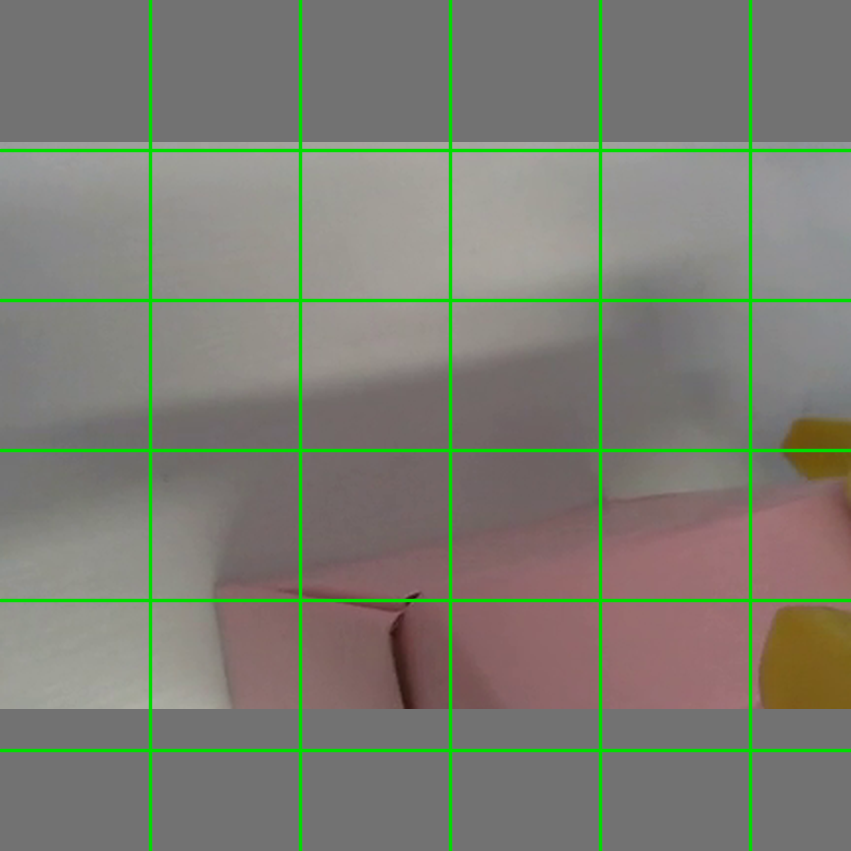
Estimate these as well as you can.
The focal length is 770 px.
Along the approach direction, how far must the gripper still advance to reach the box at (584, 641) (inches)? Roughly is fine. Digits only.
1

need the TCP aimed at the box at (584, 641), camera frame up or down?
down

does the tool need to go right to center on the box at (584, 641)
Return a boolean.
True

